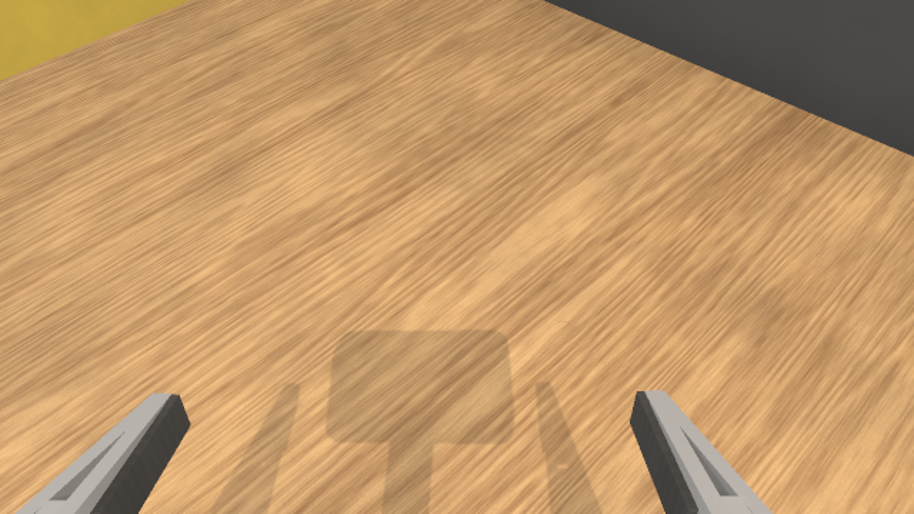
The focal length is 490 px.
Fingertips to the spot at (363, 120), what's the distance (cm)? Number only.
Answer:
25.1
Fingertips to the spot at (172, 36), what's the distance (cm)? Number only.
Answer:
43.5
Fingertips to the spot at (470, 213), what's the distance (cm)? Number only.
Answer:
17.0
